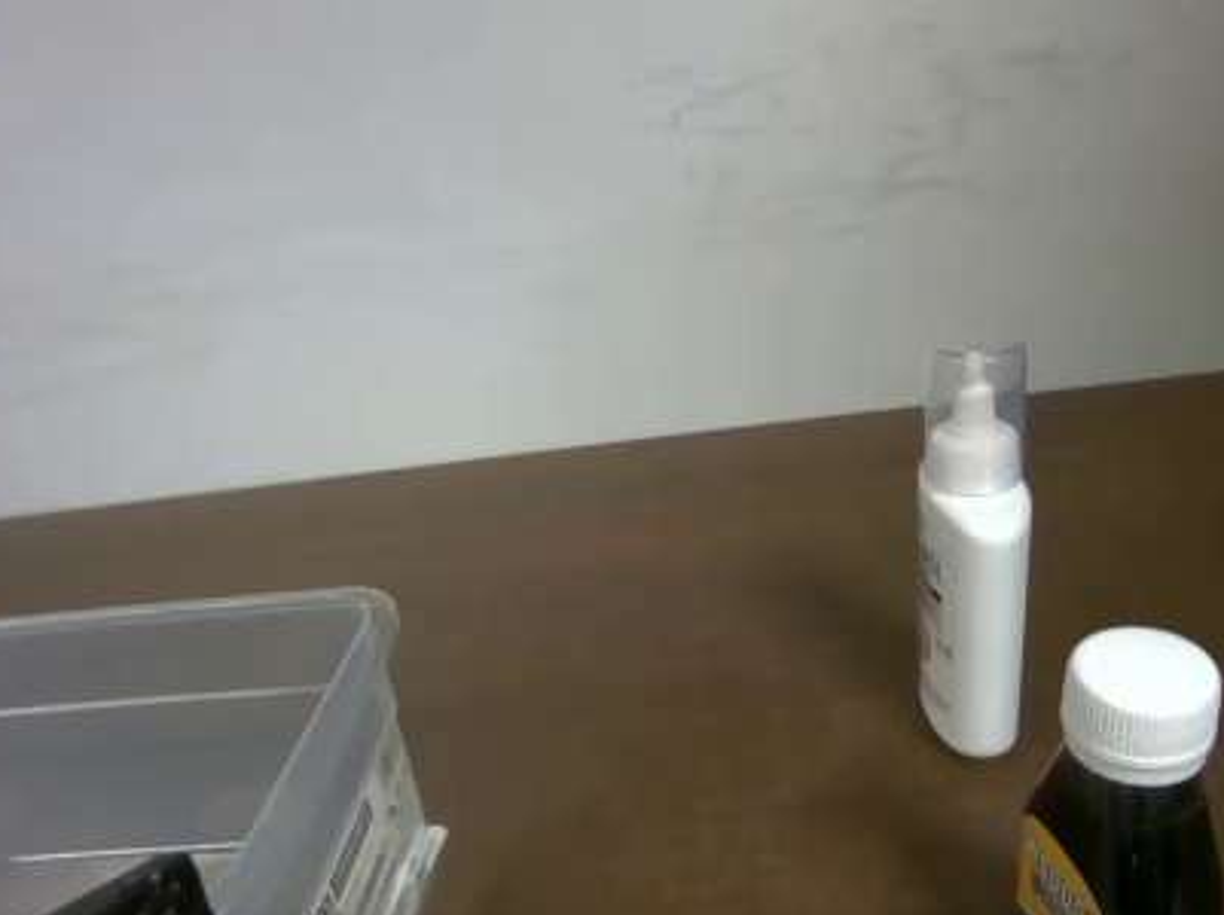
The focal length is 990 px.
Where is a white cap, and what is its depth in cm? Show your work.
Location: (1143, 681)
Edges: (1141, 629), (1141, 785)
Size in the image = 785 - 629 = 156 px
True size ~ 3.3 cm
Distance = focal length * true size / size in the image = 990 * 3.3 / 156 = 20.9 cm
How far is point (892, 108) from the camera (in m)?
0.541
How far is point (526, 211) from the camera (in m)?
0.572
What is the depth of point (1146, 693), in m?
0.200
